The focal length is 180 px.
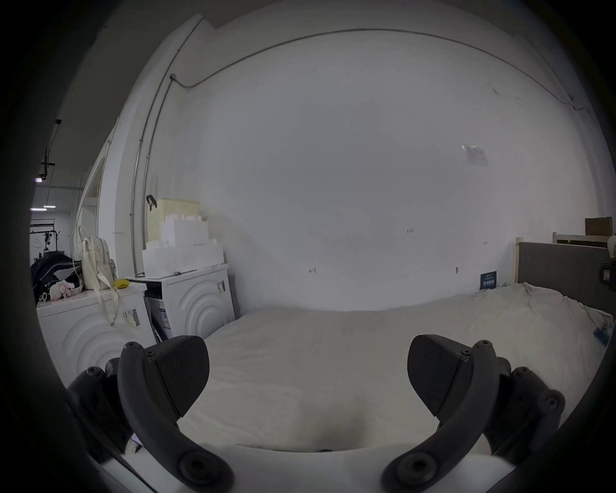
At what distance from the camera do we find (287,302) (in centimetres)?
124.4

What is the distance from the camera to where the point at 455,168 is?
90.6cm

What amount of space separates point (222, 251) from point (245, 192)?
480 millimetres

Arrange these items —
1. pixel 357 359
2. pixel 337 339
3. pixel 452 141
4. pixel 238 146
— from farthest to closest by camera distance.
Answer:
pixel 238 146 > pixel 452 141 > pixel 337 339 > pixel 357 359

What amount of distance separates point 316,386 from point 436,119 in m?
1.710

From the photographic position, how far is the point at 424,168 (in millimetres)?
970

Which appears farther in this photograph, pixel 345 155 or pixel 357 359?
pixel 345 155

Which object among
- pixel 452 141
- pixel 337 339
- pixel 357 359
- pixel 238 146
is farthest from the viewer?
pixel 238 146

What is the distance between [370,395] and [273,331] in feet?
1.961

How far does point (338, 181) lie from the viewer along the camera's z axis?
1118 mm

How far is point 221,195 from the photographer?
134.2cm

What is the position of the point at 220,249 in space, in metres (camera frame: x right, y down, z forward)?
(-0.647, 0.016, 1.245)

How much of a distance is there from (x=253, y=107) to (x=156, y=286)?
1.552 meters

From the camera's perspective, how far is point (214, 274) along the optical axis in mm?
1074

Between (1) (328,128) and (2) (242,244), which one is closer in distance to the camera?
(1) (328,128)

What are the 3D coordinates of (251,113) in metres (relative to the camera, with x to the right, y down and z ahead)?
(-0.499, -1.161, 1.249)

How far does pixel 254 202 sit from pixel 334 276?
77.1 cm

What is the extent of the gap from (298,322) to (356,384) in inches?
22.25

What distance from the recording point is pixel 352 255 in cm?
112.0

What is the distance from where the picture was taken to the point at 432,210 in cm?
97.9

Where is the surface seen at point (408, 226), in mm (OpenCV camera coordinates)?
(625, -131, 1025)

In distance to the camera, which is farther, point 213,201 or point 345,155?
point 213,201

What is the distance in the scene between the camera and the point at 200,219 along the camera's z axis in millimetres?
1067
